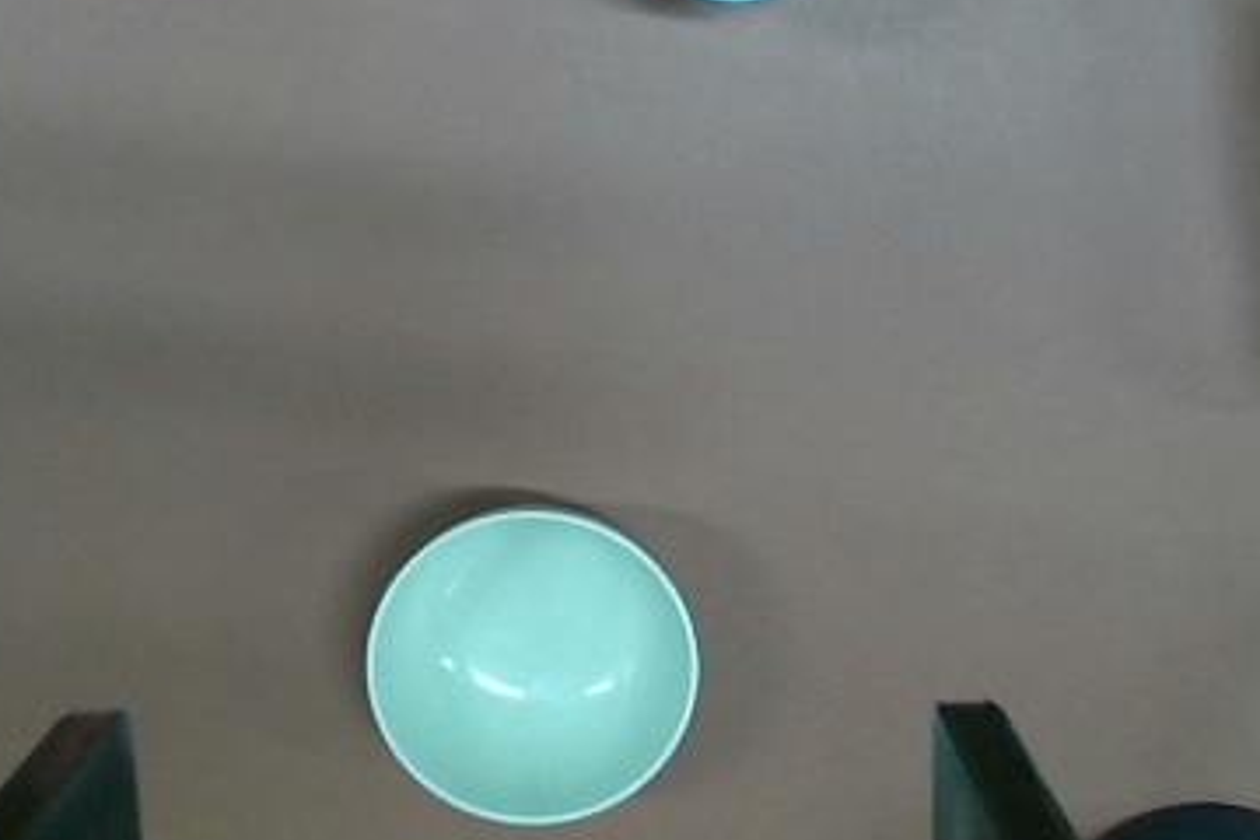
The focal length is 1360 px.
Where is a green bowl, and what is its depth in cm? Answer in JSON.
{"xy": [530, 635], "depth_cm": 59.6}
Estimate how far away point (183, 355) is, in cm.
58.6
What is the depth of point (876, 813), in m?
0.615
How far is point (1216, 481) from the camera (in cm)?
59.8
